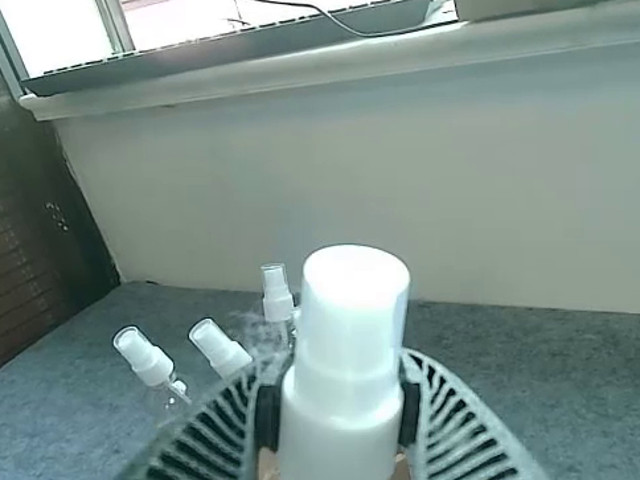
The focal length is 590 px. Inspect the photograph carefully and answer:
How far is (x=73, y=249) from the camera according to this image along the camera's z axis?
0.805 meters

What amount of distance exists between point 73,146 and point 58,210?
0.086 metres

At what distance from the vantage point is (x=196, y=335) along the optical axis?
380mm

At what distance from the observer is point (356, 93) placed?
1.756ft

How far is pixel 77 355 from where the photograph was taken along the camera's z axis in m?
0.708

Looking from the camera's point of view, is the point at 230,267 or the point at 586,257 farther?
the point at 230,267

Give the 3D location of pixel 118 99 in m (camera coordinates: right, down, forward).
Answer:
(-0.203, -0.142, 0.628)

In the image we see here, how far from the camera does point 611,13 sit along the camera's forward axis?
369 mm

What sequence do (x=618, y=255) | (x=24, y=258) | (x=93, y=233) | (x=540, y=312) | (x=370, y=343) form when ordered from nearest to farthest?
1. (x=370, y=343)
2. (x=618, y=255)
3. (x=540, y=312)
4. (x=24, y=258)
5. (x=93, y=233)

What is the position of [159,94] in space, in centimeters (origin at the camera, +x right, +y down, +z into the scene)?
(-15.3, -13.9, 59.1)

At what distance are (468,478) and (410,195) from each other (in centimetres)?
48.3

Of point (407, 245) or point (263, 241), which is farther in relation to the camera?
point (263, 241)

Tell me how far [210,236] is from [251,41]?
11.31 inches

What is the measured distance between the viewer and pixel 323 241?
2.118ft

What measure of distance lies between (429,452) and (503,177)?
441mm

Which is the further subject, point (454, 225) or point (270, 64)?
point (454, 225)

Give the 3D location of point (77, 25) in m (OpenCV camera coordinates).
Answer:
(-0.293, -0.260, 0.760)

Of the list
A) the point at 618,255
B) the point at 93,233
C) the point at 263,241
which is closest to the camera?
the point at 618,255

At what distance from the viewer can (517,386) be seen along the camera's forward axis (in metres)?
0.465

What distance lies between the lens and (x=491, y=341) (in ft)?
1.712

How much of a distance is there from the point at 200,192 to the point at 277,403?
60.5cm

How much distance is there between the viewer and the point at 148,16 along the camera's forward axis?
3.288 ft

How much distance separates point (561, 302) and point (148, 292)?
528 mm
